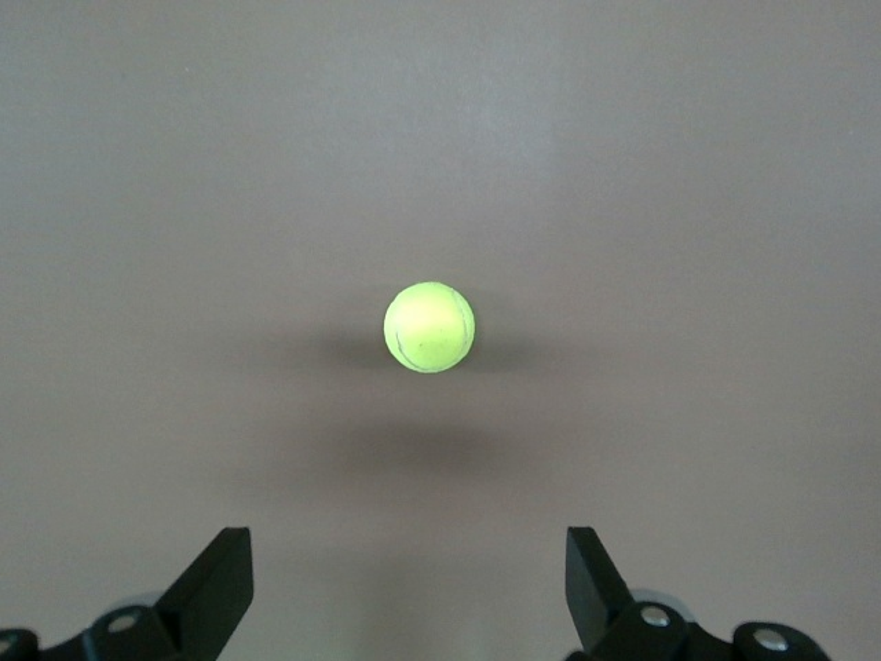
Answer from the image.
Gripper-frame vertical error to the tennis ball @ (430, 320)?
It's 5.5 cm up in the gripper's frame.
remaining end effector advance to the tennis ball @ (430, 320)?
About 21.2 cm along the axis.
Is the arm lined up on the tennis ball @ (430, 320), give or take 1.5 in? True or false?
false
